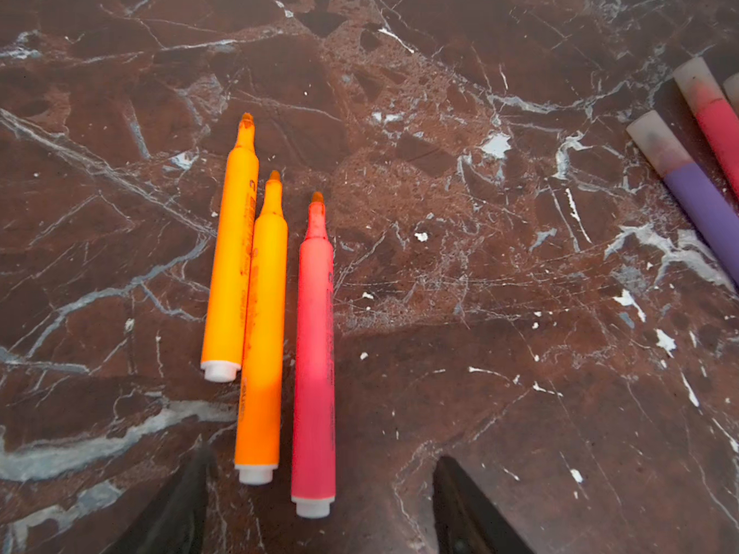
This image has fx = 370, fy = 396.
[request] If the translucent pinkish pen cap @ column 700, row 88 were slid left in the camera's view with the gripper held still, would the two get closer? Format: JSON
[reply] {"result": "yes"}
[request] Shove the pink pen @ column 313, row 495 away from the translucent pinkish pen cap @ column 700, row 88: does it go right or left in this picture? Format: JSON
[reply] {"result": "left"}
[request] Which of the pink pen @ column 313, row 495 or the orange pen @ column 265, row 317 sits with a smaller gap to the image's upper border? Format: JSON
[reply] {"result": "the orange pen"}
